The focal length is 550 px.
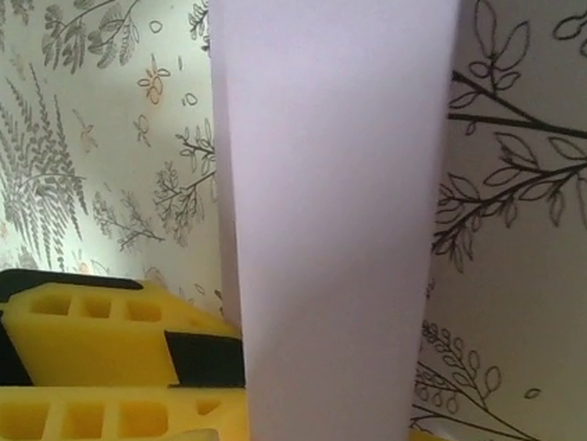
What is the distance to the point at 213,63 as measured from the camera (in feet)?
0.427

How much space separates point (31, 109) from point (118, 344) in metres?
0.159

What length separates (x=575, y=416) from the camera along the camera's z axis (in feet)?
0.262

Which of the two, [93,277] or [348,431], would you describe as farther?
[93,277]

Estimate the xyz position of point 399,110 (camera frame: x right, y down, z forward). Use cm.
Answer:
(1.0, -1.0, 5.1)

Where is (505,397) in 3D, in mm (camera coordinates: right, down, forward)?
(35, 29, 88)

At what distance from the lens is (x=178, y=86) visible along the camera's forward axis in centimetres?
14.5

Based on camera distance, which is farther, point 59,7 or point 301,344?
point 59,7

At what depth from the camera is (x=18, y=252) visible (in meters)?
0.340

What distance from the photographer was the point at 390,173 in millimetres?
53

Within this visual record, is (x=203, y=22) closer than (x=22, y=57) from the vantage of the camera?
Yes

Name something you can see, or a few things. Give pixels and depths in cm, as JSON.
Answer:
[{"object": "sheet", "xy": [327, 120], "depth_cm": 5.3}]

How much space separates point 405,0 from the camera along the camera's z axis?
0.048 metres

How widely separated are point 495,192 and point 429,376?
0.038 m

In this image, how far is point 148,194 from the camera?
175mm

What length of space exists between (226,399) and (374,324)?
0.074 m

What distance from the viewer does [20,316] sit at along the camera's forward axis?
0.435ft

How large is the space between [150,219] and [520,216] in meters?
0.126
